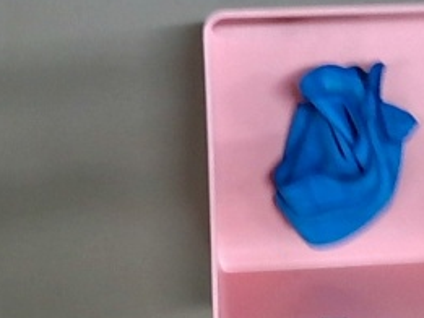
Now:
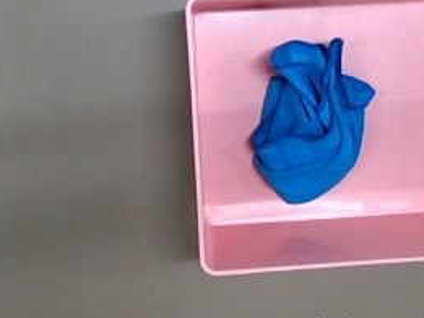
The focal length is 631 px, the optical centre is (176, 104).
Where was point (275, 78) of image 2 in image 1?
[302, 105]
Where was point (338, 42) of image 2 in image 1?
[379, 68]
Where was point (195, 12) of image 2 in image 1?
[213, 29]
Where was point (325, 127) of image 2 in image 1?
[362, 167]
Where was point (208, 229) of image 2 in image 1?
[222, 276]
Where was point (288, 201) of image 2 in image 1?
[311, 245]
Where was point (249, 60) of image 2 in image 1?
[273, 83]
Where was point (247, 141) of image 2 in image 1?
[268, 176]
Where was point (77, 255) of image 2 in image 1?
[68, 299]
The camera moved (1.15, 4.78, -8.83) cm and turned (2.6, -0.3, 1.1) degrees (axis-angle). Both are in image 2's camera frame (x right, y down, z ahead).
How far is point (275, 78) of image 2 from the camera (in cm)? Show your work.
Same point in image 1: (302, 105)
Lens distortion: small
Corrected for the turn = (302, 105) rotated by (-2.6, 0.3, -1.1) degrees = (306, 131)
Shift in y = 131 - 78 = 53 px
Pixels from centre = 131 - 104 = 27 px
Depth = (focal length × move down - pixels from centre × move ahead) / shift = (631 × 4.78 - 27 × (-8.83)) / 53 = (3016.18 - (-238.41)) / 53 = 3254.59 / 53 = 61.4 cm
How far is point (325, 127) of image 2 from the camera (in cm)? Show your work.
Same point in image 1: (362, 167)
Lens distortion: small
Corrected for the turn = (362, 167) rotated by (-2.6, 0.3, -1.1) degrees = (368, 193)
Shift in y = 193 - 127 = 66 px
Pixels from centre = 193 - 104 = 89 px
Depth = (focal length × move down - pixels from centre × move ahead) / shift = (631 × 4.78 - 89 × (-8.83)) / 66 = (3016.18 - (-785.87)) / 66 = 3802.05 / 66 = 57.6 cm
